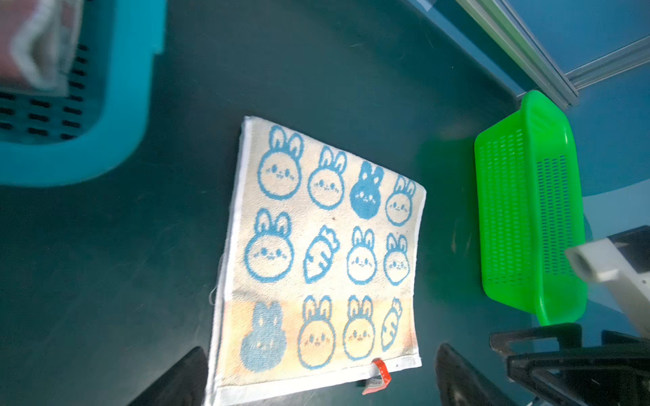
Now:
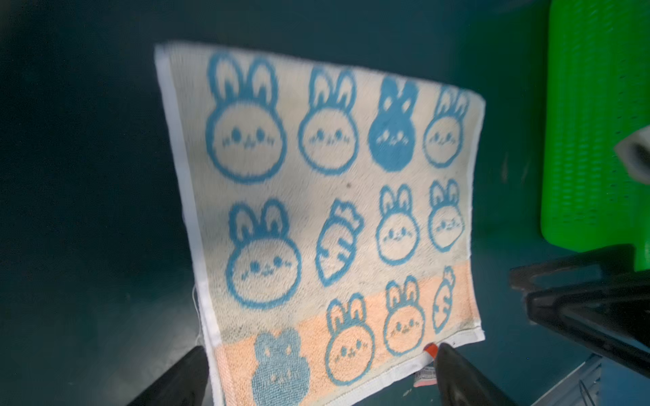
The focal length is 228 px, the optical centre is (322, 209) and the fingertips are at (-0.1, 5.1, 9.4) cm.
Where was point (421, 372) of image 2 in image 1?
[369, 381]
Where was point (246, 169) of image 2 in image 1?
[274, 190]
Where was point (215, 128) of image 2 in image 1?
[264, 161]
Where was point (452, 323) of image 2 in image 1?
[396, 348]
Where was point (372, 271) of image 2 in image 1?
[340, 283]
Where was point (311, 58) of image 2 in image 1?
[324, 142]
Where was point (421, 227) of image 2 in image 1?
[379, 262]
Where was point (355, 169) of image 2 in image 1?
[339, 209]
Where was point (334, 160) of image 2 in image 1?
[327, 200]
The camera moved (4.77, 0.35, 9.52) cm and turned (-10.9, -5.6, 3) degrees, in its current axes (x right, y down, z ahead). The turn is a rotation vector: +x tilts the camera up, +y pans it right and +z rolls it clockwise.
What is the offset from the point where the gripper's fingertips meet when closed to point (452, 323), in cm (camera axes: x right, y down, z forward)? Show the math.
Match in image 1: (396, 348)
Lens distortion: small, but non-square pixels can throw off triangulation
Estimated depth ≈ 24.5 cm
Right of the camera ≈ 14.1 cm
Down from the camera ≈ 11.5 cm
From the fingertips = (right, down, depth) - fingertips = (14.1, 11.5, 24.5) - (-0.1, 5.1, 9.4) = (14.2, 6.4, 15.1) cm
Between the fingers? no
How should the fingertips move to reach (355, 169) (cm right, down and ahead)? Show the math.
Match in image 1: (339, 209)
Lens distortion: small
Corrected for the turn = (339, 209) rotated by (10.9, 5.6, -3) degrees = (361, 163)
Shift in x = 361 - 355 = 6 px, too small to triangulate
Estimated depth ≈ 17.7 cm
Right of the camera ≈ 2.6 cm
Down from the camera ≈ -2.9 cm
From the fingertips = (right, down, depth) - fingertips = (2.6, -2.9, 17.7) - (-0.1, 5.1, 9.4) = (2.7, -8.0, 8.3) cm
Between the fingers? no
